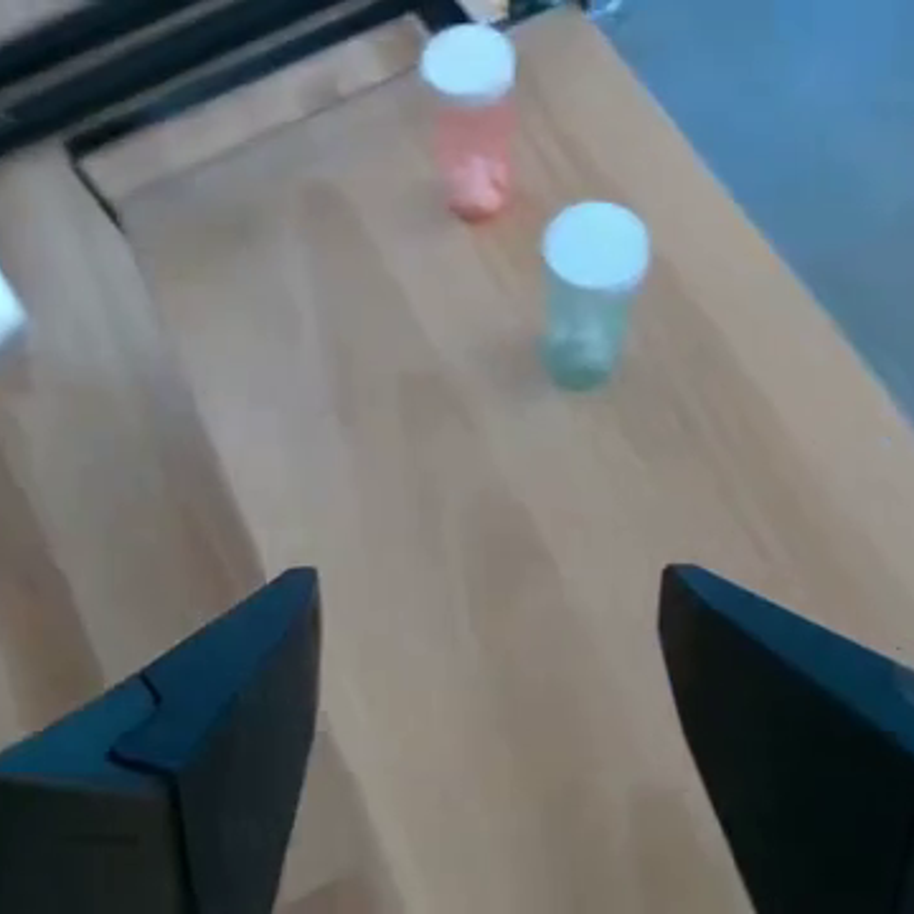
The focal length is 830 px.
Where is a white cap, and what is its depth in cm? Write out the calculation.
Pixel: (468, 59)
Edge pixels: (420, 64), (514, 64)
Span in the image = 514 − 420 = 94 px
Physical span ≈ 2.7 cm
Distance = focal length × physical span ÷ span in the image = 830 × 2.7 ÷ 94 = 23.8 cm
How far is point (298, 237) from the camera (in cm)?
29.7
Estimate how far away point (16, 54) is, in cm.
52.9
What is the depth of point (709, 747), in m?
0.092
